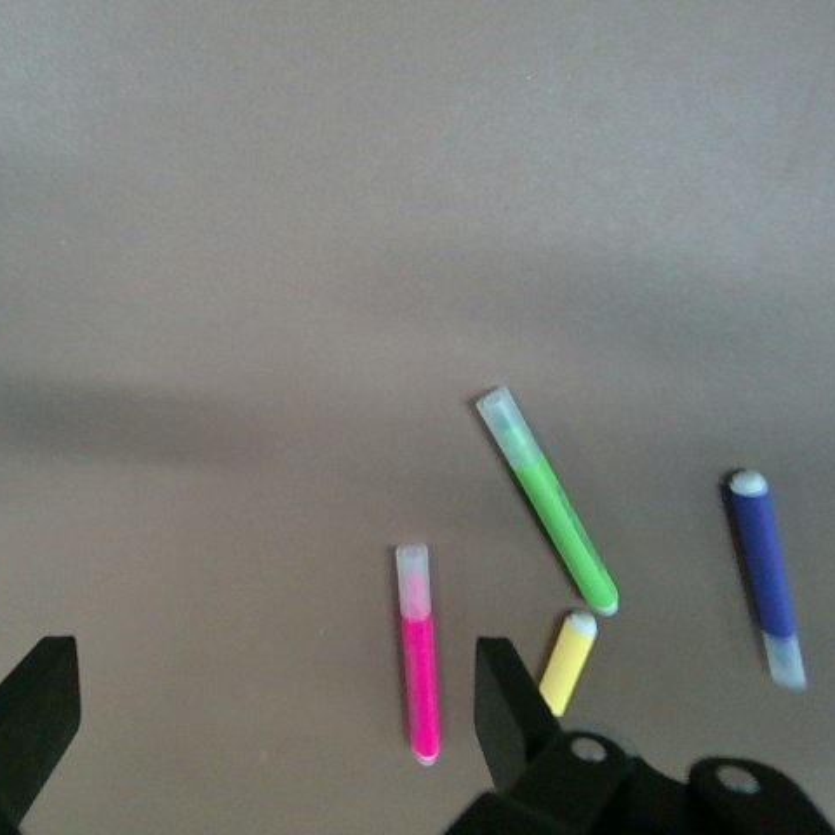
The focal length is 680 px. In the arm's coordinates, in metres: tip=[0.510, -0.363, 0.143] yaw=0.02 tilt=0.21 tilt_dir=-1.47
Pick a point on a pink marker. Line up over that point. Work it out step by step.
Pink marker: at (416, 627)
Where the gripper would land: (291, 461)
Offset right in the image ≈ 0.059 m
Offset up in the image ≈ -0.089 m
Image right, in the arm's axes = (cos(yaw), sin(yaw)) = (cos(0.02), sin(0.02)) = (1.000, 0.020)
Image up, in the arm's axes = (-sin(yaw), cos(yaw)) = (-0.020, 1.000)
Move = offset right × image right + offset up × image up = 0.059 × (1.000, 0.020) + (-0.089) × (-0.020, 1.000) = (0.061, -0.088) m
Target = tip + move = (0.510, -0.363) + (0.061, -0.088) = (0.571, -0.451) m
Distance to move = √(0.061² + (-0.088)²) = 0.107 m
Lined up already (within 0.02 m)? 0.107 ≥ 0.02, so no
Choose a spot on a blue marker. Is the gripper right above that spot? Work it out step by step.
Blue marker: at (754, 508)
Where the gripper would land: (291, 461)
Offset right in the image ≈ 0.218 m
Offset up in the image ≈ -0.027 m
Image right, in the arm's axes = (cos(yaw), sin(yaw)) = (cos(0.02), sin(0.02)) = (1.000, 0.020)
Image up, in the arm's axes = (-sin(yaw), cos(yaw)) = (-0.020, 1.000)
Move = offset right × image right + offset up × image up = 0.218 × (1.000, 0.020) + (-0.027) × (-0.020, 1.000) = (0.219, -0.023) m
Target = tip + move = (0.510, -0.363) + (0.219, -0.023) = (0.729, -0.386) m
Distance to move = √(0.219² + (-0.023)²) = 0.220 m
Lined up (within 0.02 m)? 0.220 ≥ 0.02, so no
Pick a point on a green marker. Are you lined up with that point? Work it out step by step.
Green marker: at (498, 409)
Where the gripper would land: (291, 461)
Offset right in the image ≈ 0.093 m
Offset up in the image ≈ 0.025 m
Image right, in the arm's axes = (cos(yaw), sin(yaw)) = (cos(0.02), sin(0.02)) = (1.000, 0.020)
Image up, in the arm's axes = (-sin(yaw), cos(yaw)) = (-0.020, 1.000)
Move = offset right × image right + offset up × image up = 0.093 × (1.000, 0.020) + 0.025 × (-0.020, 1.000) = (0.092, 0.027) m
Target = tip + move = (0.510, -0.363) + (0.092, 0.027) = (0.602, -0.336) m
Distance to move = √(0.092² + 0.027²) = 0.096 m
Lined up (within 0.02 m)? 0.096 ≥ 0.02, so no
